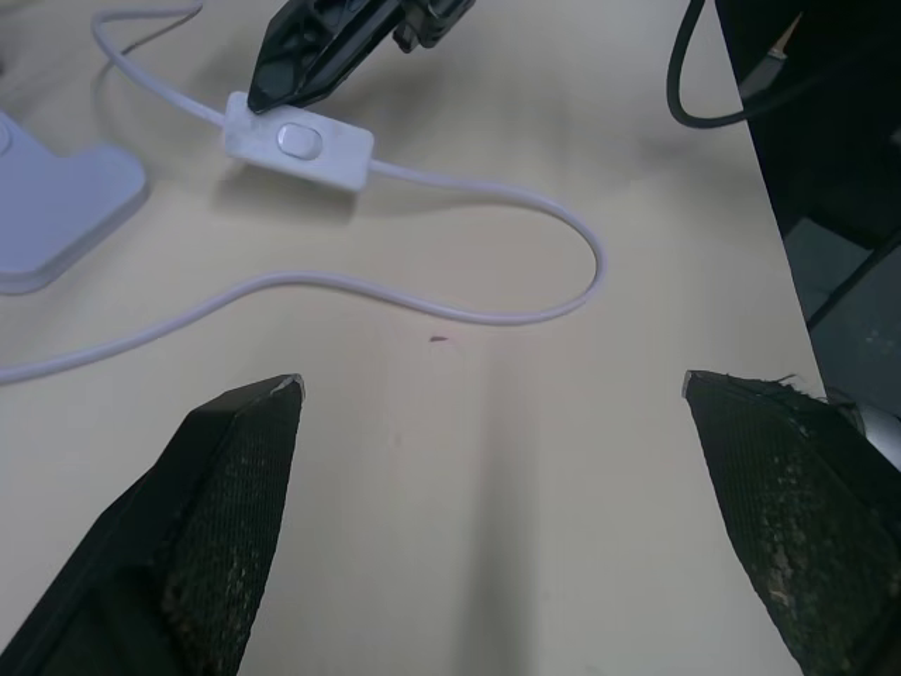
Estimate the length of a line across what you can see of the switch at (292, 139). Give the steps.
Physical span ≈ 1.8 cm
Opposite edges: (277, 134), (321, 149)
Span in the image = √((321 − 277)² + (149 − 134)²) = 46 px
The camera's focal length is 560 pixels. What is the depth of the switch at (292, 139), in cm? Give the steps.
Distance = focal length × physical span / span in the image = 560 × 1.8 / 46 = 21.9 cm
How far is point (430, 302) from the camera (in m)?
0.217
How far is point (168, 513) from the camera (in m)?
0.060
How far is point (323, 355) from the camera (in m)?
0.196
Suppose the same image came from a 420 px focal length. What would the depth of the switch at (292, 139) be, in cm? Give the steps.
Distance = focal length × physical span / span in the image = 420 × 1.8 / 46 = 16.4 cm
